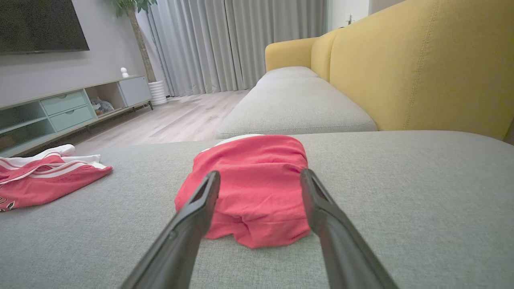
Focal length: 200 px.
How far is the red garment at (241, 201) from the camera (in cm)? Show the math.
Physical size ≈ 13.3 cm
Endpoints: (239, 139), (243, 244)
Apparent size = √((243 - 239)² + (244 - 139)²) = 105 px
Depth = focal length × physical size / apparent size = 200 × 13.3 / 105 = 25.3 cm
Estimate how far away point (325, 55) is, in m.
1.552
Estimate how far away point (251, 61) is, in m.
3.492
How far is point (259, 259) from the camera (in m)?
0.201
